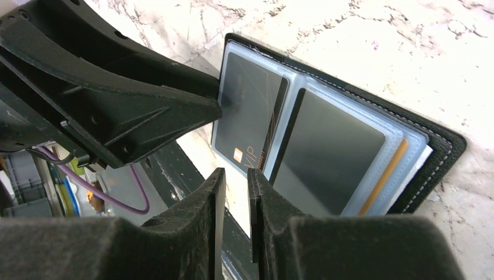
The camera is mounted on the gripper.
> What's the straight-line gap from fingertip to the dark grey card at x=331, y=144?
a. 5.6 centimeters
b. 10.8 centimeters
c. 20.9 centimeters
a
